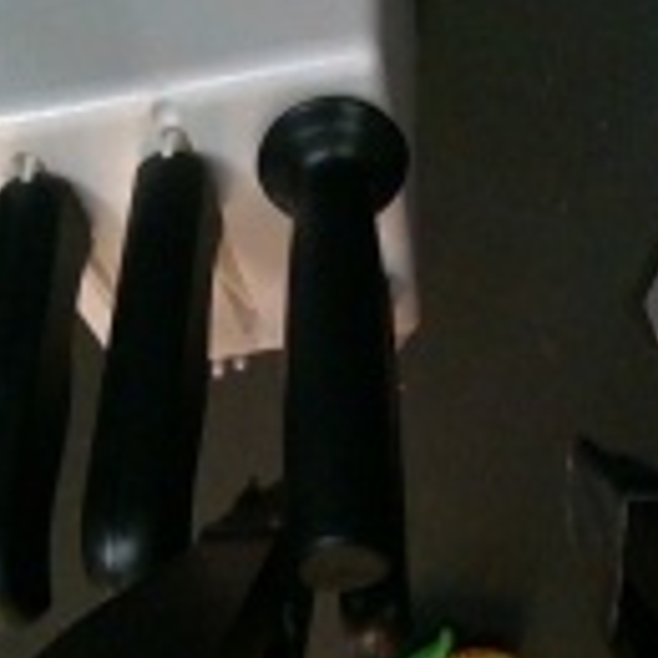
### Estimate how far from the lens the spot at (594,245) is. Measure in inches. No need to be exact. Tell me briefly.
Relative to the camera, the spot at (594,245) sits at a depth of 10in.

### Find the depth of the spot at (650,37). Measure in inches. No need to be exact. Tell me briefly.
From the lens, the spot at (650,37) is about 10in away.

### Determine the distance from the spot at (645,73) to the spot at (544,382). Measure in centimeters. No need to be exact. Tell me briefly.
A string stretched from the spot at (645,73) to the spot at (544,382) would measure 9cm.

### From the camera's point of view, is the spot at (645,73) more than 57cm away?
no

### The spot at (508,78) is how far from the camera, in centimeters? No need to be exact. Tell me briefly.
Seen from the camera, the spot at (508,78) lies at a depth of 25cm.

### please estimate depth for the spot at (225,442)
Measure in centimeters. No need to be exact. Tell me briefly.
From the viewpoint of this photo, the spot at (225,442) is 31cm away.

